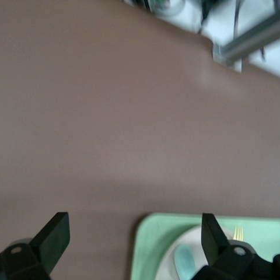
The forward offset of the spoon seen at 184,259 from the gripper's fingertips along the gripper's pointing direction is 18.7 cm.
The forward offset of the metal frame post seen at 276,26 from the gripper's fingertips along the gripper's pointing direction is 21.1 cm.
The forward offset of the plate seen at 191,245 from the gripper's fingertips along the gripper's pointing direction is 20.2 cm.
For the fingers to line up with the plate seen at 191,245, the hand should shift 8.1 cm to the right.
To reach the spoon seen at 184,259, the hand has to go right.
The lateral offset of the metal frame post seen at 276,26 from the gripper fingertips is 21.1 cm to the right.
